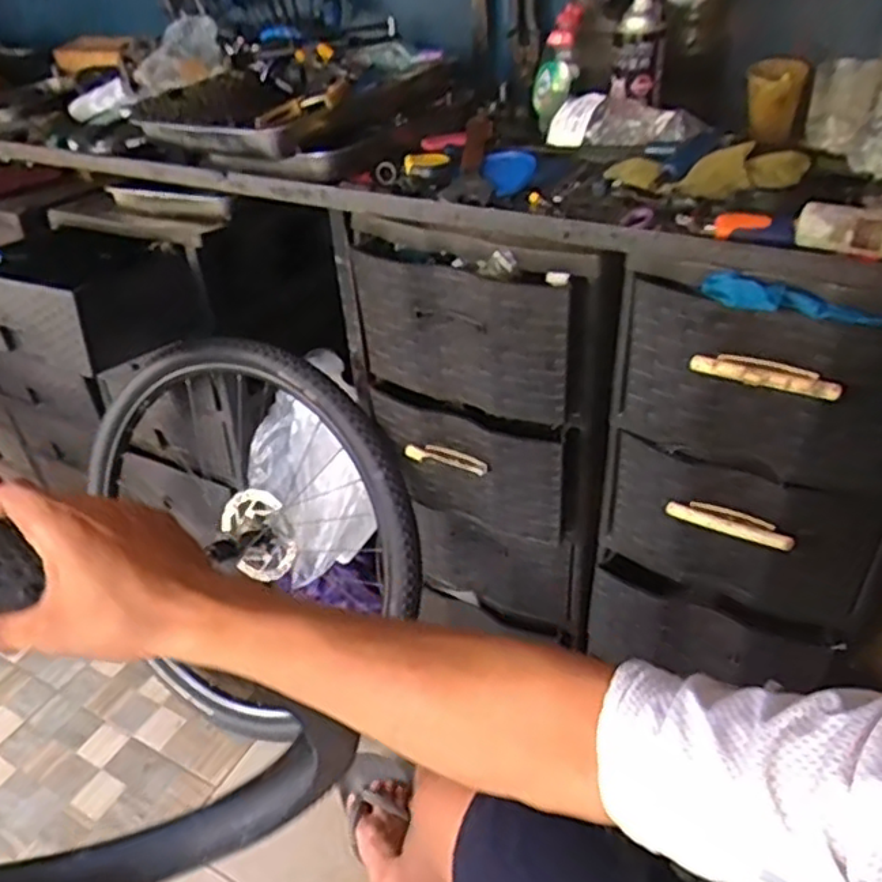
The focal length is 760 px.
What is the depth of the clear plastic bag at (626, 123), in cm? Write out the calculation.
Opposite edges: (547, 129), (707, 126)
Actual size ≈ 19.3 cm
Size in the image = √((707 - 547)² + (129 - 126)²) = 160 px
Depth = focal length · actual size / size in the image = 760 · 19.3 / 160 = 91.7 cm
